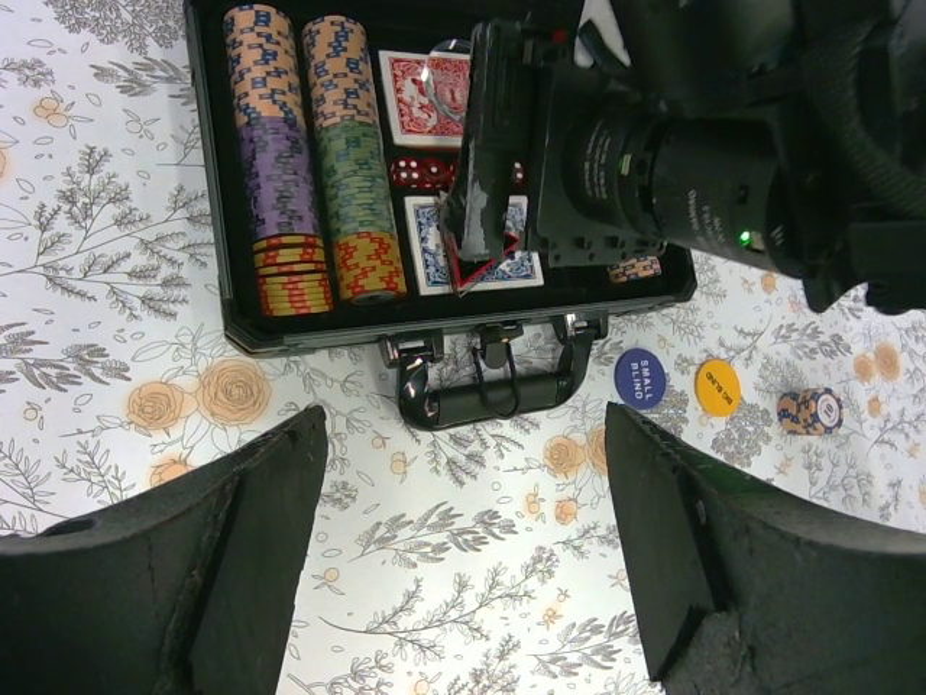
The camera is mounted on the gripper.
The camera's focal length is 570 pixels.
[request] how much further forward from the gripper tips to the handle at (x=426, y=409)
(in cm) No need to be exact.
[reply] ~12 centimeters
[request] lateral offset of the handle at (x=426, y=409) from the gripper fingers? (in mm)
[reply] 25 millimeters left
